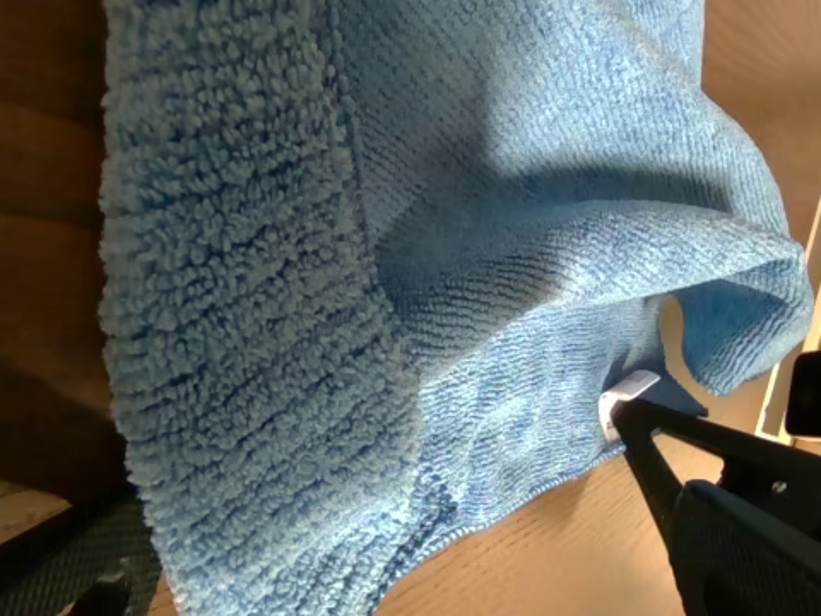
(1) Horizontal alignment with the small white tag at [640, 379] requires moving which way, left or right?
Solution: right
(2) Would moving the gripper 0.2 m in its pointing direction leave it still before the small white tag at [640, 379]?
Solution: no
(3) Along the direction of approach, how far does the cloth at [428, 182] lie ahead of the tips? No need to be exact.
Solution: about 2 in
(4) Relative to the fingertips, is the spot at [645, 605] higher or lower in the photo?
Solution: lower
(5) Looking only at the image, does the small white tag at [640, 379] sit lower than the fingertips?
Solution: no
